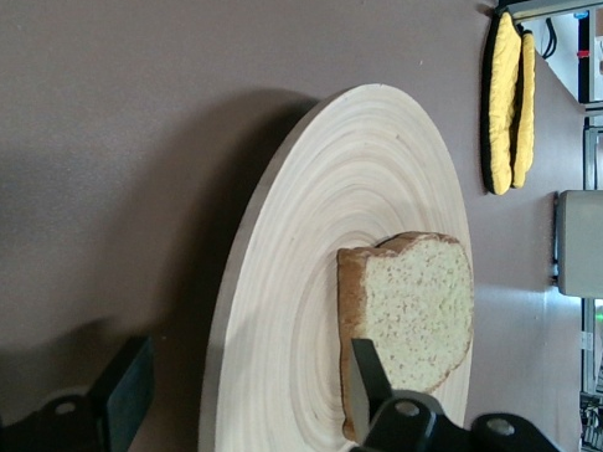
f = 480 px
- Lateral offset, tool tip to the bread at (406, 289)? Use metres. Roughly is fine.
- From here, 0.09m right.
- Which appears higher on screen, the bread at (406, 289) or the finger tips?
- In the image, the bread at (406, 289) appears higher than the finger tips.
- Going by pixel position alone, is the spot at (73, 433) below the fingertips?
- Yes.
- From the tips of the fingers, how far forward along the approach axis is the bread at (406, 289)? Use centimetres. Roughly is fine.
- The bread at (406, 289) is 15cm ahead.
